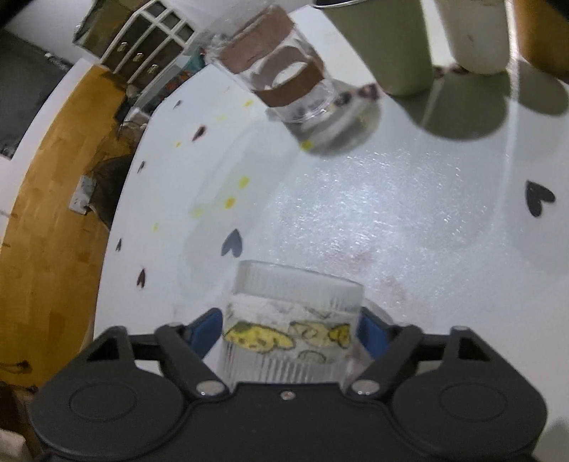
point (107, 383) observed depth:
2 inches
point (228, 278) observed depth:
9 inches
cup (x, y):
(290, 320)
